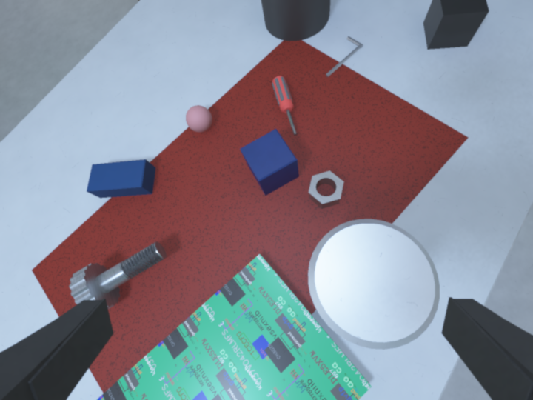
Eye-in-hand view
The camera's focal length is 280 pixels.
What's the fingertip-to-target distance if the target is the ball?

27.8 cm.

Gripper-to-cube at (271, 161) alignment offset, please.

Left: 0.2 cm; up: 1.5 cm.

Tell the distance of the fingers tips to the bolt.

24.1 cm.

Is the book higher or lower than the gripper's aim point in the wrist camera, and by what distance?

Down: 14.2 cm.

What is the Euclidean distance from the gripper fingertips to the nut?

21.8 cm.

